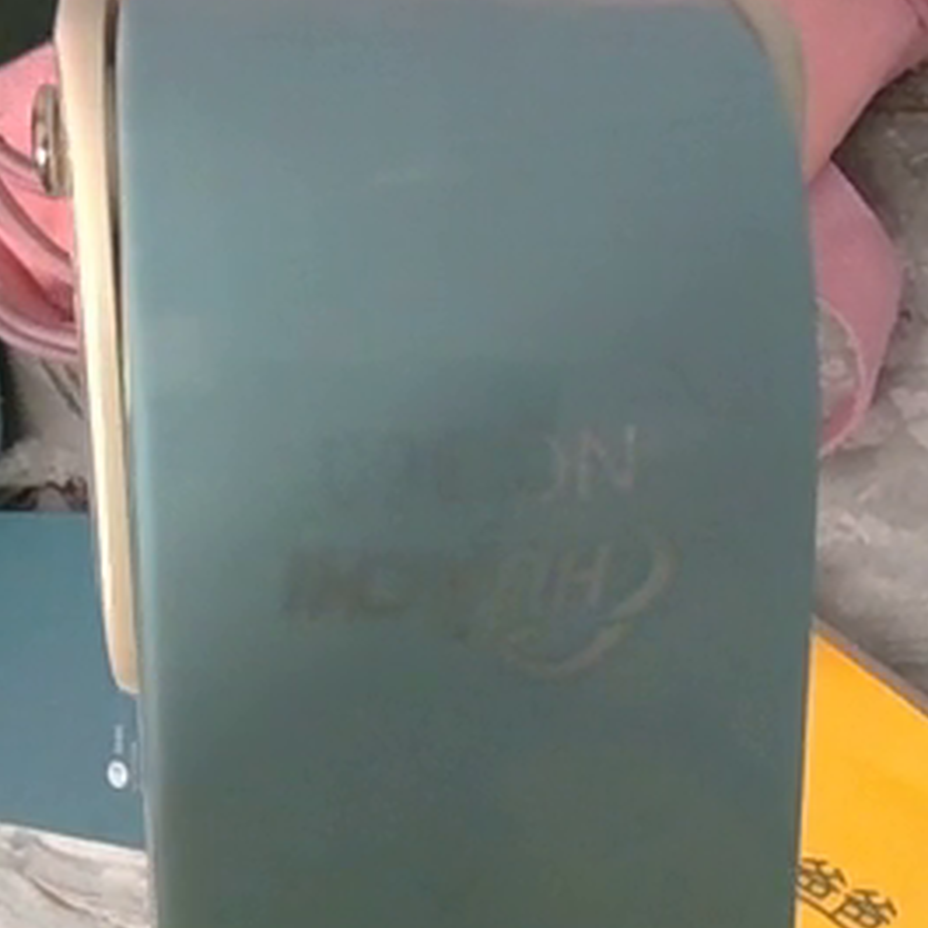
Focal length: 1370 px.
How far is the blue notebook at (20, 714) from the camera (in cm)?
39.5
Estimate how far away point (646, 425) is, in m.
0.06
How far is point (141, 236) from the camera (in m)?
0.06
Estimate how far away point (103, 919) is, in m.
0.40
